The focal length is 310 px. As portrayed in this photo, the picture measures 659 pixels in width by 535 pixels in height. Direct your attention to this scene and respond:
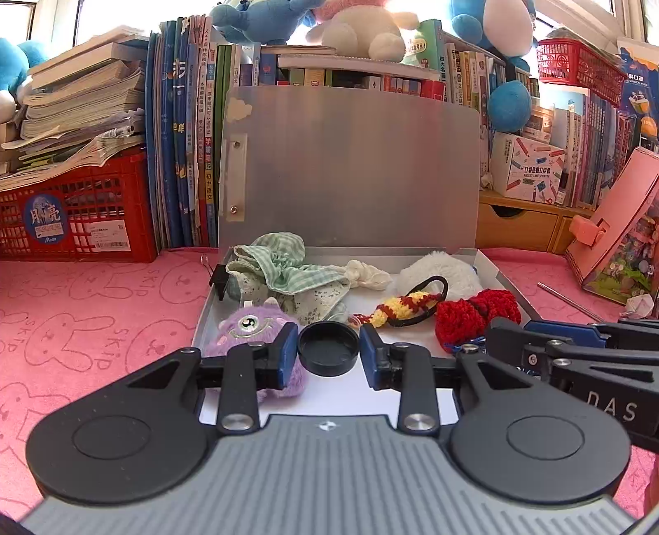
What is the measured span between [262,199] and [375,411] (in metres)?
0.250

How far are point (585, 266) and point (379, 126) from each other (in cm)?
37.4

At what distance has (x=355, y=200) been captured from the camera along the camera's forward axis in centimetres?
35.3

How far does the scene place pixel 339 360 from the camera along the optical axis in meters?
0.148

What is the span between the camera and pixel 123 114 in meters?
0.246

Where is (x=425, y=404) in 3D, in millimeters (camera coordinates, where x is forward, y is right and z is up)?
(67, 24, -36)

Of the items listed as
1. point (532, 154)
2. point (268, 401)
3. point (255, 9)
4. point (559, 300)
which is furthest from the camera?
point (532, 154)

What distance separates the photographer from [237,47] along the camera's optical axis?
0.287m

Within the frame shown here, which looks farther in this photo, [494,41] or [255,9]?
[494,41]

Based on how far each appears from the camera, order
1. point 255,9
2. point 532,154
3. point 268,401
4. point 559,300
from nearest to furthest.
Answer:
point 268,401 < point 255,9 < point 559,300 < point 532,154

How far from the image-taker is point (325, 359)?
0.488 feet

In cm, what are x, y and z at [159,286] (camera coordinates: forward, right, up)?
(30.3, -18.7, -3.0)

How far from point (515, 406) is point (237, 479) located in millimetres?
63

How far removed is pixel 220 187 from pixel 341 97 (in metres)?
0.174

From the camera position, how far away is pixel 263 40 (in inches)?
12.76

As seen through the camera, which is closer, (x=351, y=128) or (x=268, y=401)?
(x=268, y=401)

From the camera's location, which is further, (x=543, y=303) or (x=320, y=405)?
(x=543, y=303)

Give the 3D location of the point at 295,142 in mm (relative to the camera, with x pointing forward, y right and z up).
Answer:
(333, -39, 133)

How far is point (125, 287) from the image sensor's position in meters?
0.294

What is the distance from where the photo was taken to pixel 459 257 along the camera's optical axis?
14.25 inches

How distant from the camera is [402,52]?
13.15 inches

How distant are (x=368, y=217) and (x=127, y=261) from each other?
31.5 centimetres

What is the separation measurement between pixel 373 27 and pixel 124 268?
18.06 inches
